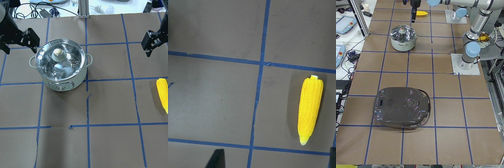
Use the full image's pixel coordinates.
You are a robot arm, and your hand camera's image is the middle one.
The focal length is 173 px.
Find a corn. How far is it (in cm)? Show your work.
Location: (310, 108)
Edges: (301, 144), (315, 75)
Size in the image = √((315 − 301)² + (144 − 75)²) = 70 px
Real size ≈ 18.7 cm
Depth = focal length × real size / size in the image = 173 × 18.7 / 70 = 46.2 cm
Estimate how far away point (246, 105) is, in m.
0.468
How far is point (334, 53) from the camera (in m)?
0.448
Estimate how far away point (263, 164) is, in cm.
50.4
